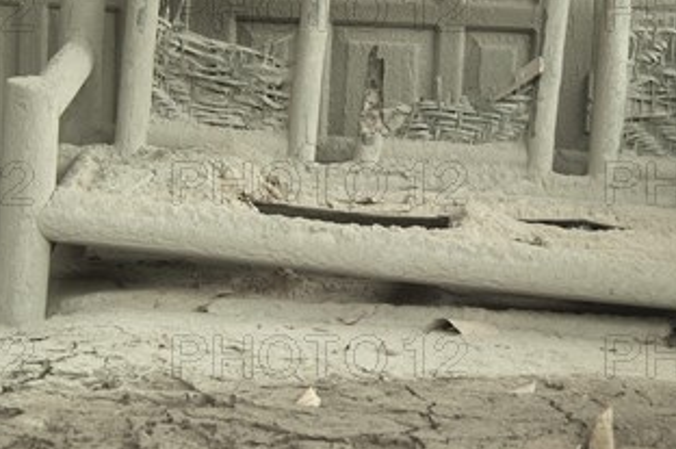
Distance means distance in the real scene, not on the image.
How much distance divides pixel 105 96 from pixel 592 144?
211 cm

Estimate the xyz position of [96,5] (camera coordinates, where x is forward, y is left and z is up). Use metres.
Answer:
(4.85, 0.89, 0.81)

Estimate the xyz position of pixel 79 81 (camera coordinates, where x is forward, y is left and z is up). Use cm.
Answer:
(455, 90, 49)

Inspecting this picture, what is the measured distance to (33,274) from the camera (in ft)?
13.7

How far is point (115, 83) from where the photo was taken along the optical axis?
18.2ft

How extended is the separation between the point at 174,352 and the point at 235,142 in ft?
3.68

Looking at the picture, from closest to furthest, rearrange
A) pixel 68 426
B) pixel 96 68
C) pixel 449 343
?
pixel 68 426 < pixel 449 343 < pixel 96 68

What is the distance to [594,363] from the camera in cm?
389

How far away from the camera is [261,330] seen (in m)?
4.12

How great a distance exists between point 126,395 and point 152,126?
1.58 metres

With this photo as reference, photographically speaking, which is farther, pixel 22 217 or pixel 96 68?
pixel 96 68

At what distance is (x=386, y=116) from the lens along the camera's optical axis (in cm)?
493

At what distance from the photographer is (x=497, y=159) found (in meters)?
4.69

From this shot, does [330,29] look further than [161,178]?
Yes

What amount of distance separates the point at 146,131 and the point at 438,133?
42.3 inches

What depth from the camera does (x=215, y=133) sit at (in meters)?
4.77

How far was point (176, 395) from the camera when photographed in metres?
3.48

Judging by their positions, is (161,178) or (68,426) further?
(161,178)

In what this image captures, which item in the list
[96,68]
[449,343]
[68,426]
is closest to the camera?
[68,426]

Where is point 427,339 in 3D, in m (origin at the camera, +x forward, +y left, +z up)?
(4.09, -0.28, -0.36)

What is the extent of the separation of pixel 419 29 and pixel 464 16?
200 mm

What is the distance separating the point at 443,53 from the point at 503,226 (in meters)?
1.37

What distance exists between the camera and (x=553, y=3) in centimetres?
469
